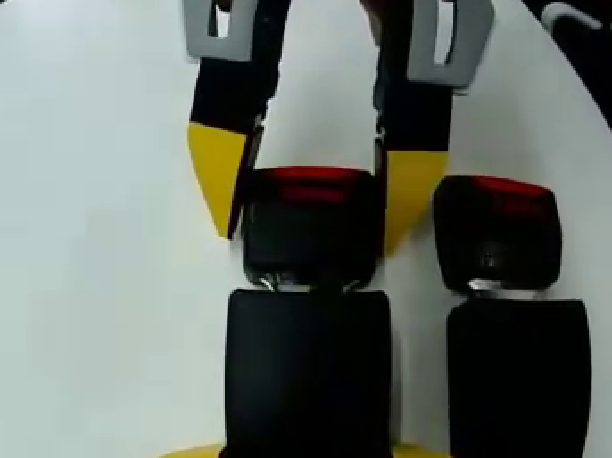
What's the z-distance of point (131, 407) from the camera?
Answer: Approximately 12.2 cm
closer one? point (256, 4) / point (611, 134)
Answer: Point (256, 4)
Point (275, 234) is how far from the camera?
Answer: Approximately 13.3 cm
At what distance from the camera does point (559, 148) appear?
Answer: Approximately 18.3 cm
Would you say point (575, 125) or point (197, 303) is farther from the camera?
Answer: Point (575, 125)
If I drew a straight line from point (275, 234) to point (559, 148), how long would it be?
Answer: Approximately 17.5 cm
